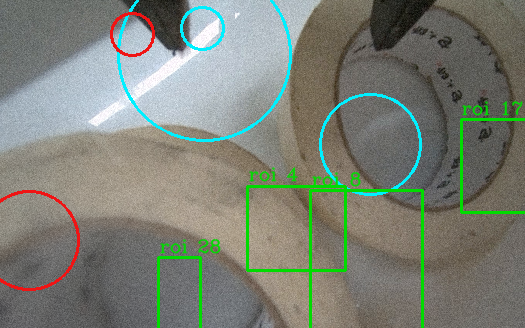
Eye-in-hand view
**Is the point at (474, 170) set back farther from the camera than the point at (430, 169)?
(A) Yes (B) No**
(B) No

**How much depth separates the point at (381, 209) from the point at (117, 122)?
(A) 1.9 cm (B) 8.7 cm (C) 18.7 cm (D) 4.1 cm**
(D) 4.1 cm

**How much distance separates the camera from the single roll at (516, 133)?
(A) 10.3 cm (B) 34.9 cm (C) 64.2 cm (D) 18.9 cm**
(A) 10.3 cm

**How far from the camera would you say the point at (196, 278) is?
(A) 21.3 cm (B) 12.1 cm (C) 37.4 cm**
(B) 12.1 cm

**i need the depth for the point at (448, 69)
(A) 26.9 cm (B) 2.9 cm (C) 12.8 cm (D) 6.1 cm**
(C) 12.8 cm

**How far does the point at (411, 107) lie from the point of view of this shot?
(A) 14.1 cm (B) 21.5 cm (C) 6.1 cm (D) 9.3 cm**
(A) 14.1 cm

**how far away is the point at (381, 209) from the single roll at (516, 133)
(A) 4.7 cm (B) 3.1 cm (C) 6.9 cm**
(C) 6.9 cm

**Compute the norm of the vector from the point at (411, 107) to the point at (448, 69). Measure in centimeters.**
2.3 cm.

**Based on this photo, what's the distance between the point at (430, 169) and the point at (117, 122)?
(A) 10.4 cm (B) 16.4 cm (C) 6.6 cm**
(B) 16.4 cm

